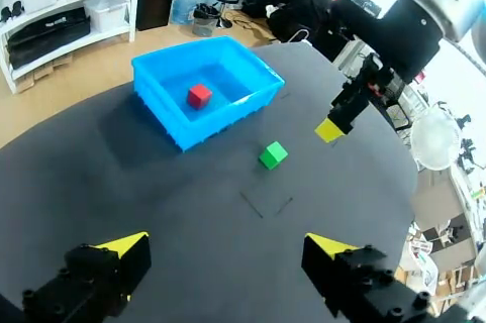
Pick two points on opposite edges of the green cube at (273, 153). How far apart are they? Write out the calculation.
Physical size ≈ 4.3 cm
Edge pixels: (263, 165), (281, 146)
Size in the image = √((281 - 263)² + (165 - 146)²) = 26 px
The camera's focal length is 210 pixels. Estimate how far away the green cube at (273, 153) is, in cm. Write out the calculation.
Distance from the camera = focal length · physical size / size in the image = 210 · 4.3 / 26 = 34.7 cm
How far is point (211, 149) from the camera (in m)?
0.335
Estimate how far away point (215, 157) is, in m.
0.329
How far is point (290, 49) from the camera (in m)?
0.624
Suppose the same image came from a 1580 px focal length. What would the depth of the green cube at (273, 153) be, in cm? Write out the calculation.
Distance from the camera = focal length · physical size / size in the image = 1580 · 4.3 / 26 = 261.3 cm
